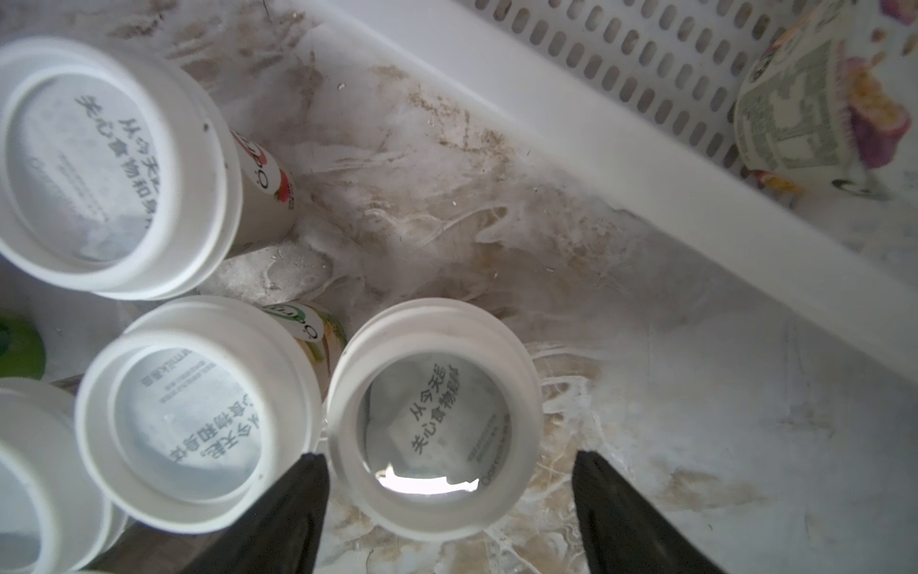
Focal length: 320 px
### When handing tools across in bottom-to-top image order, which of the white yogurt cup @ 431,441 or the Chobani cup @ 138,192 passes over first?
the white yogurt cup

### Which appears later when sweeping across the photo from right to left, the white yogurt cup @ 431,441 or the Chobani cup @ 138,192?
the Chobani cup

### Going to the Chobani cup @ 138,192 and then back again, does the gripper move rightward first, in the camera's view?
no

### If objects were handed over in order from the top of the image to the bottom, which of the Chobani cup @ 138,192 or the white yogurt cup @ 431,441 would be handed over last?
the white yogurt cup

